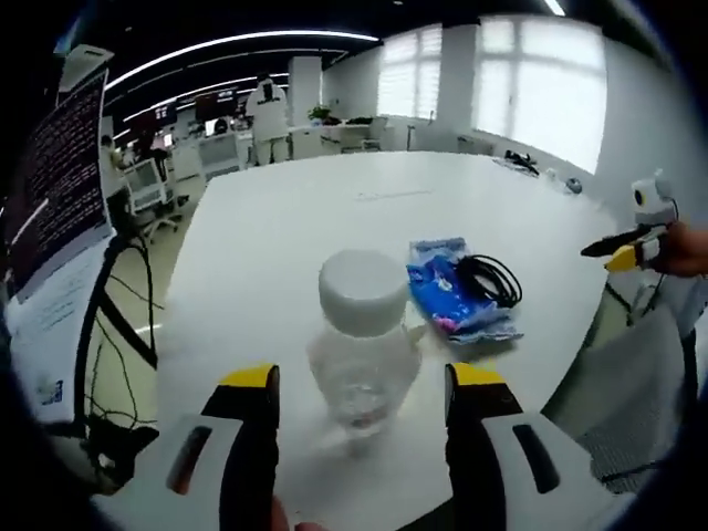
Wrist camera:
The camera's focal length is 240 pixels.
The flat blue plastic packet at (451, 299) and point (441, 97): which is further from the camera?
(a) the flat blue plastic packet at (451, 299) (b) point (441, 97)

(b)

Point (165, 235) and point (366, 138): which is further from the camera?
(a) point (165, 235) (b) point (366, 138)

(b)

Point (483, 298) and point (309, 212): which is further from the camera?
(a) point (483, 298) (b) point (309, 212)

(b)

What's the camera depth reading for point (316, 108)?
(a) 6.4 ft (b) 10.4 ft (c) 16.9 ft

(b)

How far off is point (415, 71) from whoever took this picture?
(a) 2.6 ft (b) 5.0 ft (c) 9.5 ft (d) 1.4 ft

(c)

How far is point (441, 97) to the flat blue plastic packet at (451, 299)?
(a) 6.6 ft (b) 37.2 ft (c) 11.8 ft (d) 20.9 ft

(c)

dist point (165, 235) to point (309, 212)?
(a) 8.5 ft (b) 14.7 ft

(a)

